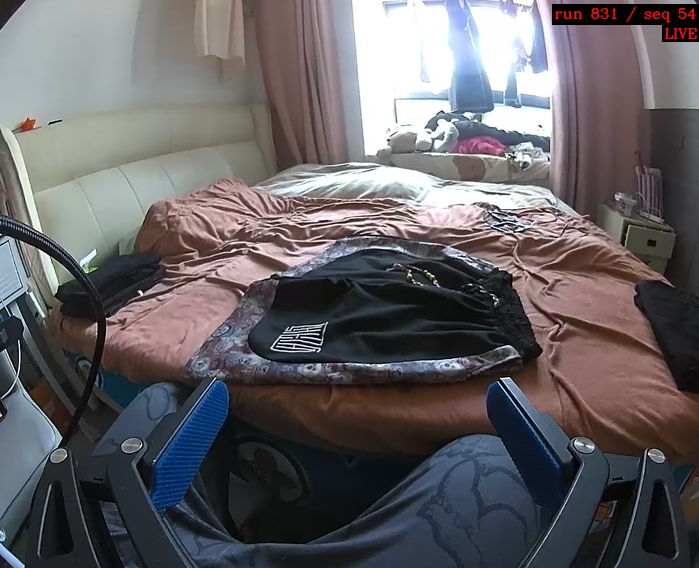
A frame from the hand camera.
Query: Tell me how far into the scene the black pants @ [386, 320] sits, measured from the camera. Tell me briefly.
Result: It's about 42.5 centimeters away.
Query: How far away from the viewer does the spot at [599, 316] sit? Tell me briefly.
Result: The depth is 39.9 centimeters.
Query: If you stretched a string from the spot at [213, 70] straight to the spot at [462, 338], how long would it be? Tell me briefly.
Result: About 183.5 centimeters, straight-line.
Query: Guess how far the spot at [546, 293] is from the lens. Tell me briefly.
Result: It's about 48.1 centimeters away.
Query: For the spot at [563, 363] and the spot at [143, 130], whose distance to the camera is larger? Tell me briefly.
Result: The spot at [143, 130].
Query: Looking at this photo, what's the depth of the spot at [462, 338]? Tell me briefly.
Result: 36.5 centimeters.
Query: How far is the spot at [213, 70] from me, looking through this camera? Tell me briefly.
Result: It's roughly 136.2 centimeters from the lens.
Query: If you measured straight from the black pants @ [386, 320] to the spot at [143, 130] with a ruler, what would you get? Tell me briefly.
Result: Estimated: 134.5 centimeters.
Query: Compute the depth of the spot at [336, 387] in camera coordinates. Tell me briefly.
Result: Maybe 35.0 centimeters.
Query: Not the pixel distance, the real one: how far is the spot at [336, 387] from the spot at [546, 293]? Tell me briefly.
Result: I'd say 39.5 centimeters.
